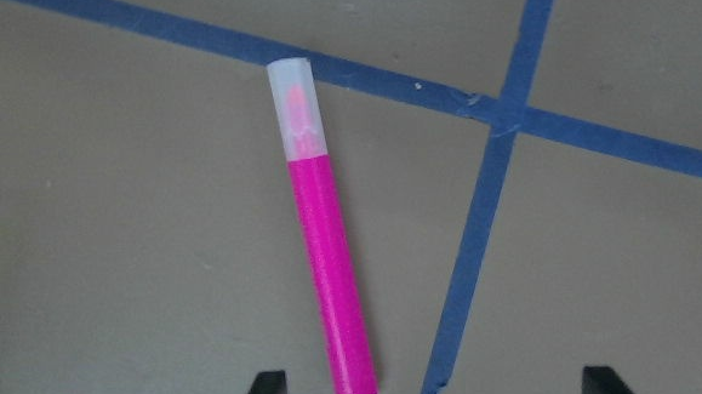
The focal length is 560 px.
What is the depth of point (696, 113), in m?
0.209
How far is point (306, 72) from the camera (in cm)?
20.2
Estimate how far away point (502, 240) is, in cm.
21.3
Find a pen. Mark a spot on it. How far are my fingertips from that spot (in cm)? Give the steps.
Where the fingertips would meet: pixel (431, 389), depth ≈ 16.0 cm
Pen: pixel (295, 98), depth ≈ 20.1 cm
Ahead = object depth - fingertip depth = 20.1 - 16.0 = 4.1 cm
Right of the fingertips ≈ -4.6 cm
Down from the fingertips ≈ -8.9 cm
Distance = √(ahead² + right² + down²) = √(4.1² + (-4.6)² + (-8.9)²) = 10.8 cm
